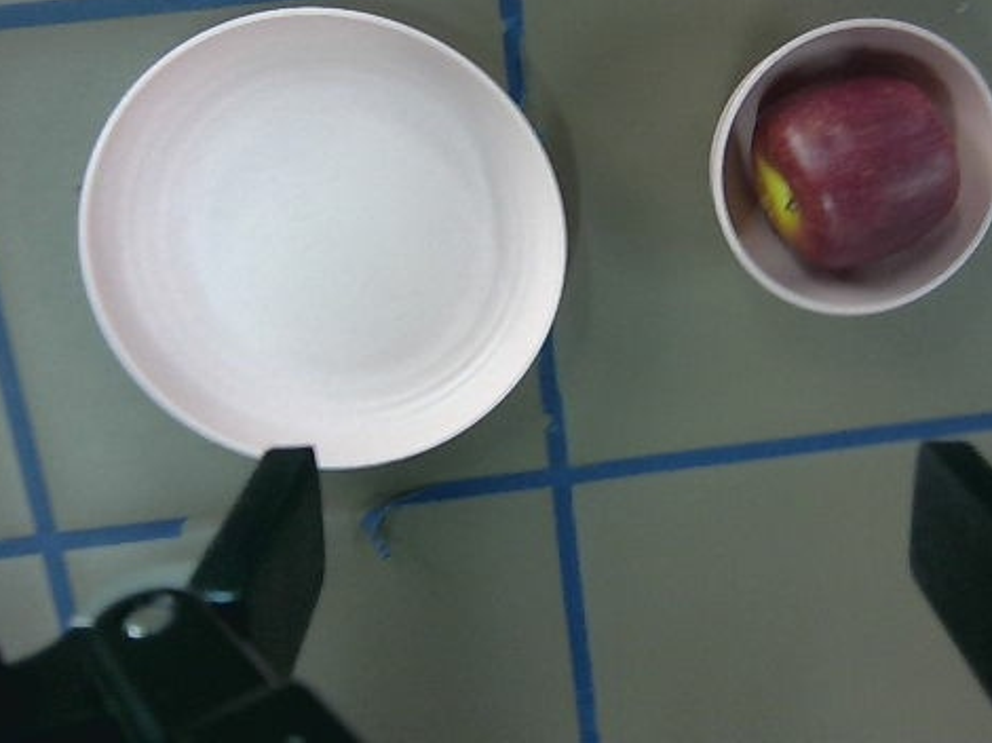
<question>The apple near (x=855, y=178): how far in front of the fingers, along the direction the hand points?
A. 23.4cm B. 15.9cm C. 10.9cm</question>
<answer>A. 23.4cm</answer>
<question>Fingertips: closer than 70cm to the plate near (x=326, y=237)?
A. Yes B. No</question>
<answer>A. Yes</answer>
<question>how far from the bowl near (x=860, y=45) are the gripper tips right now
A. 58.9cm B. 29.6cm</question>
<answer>B. 29.6cm</answer>
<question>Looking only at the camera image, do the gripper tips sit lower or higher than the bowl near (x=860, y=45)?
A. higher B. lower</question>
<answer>B. lower</answer>
